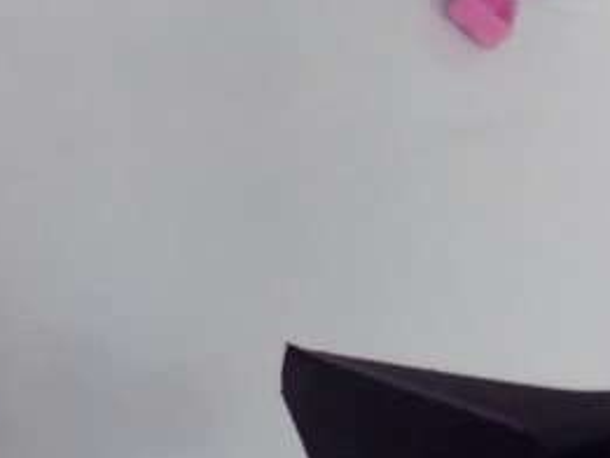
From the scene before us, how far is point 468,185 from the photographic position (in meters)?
0.234

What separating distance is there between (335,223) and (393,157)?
0.042m

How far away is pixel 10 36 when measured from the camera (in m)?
0.165

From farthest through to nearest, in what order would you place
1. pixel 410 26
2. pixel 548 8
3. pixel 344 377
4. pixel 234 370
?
pixel 548 8
pixel 410 26
pixel 234 370
pixel 344 377

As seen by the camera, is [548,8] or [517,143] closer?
[517,143]

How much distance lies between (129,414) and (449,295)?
0.439 feet

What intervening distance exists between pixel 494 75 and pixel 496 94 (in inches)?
0.45

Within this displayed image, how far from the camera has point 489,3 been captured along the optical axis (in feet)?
0.816

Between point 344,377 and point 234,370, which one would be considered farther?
point 234,370

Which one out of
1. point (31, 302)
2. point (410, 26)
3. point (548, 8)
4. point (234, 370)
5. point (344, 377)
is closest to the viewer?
point (344, 377)

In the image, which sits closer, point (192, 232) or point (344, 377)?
point (344, 377)

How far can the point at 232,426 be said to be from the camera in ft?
0.548

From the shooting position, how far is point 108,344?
0.513ft

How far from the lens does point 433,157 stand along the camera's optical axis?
9.01 inches

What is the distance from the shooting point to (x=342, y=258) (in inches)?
7.80

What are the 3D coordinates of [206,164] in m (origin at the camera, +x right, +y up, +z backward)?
(-0.034, 0.023, -0.184)

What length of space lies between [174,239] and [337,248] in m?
0.061

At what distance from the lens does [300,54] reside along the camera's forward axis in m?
0.213

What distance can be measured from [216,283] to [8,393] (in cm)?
7.7

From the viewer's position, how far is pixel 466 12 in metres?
0.248

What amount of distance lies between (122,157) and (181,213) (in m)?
0.028

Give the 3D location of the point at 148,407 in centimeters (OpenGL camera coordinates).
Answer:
(-4.7, -5.7, -15.7)

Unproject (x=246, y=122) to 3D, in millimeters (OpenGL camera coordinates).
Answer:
(-21, 39, -195)
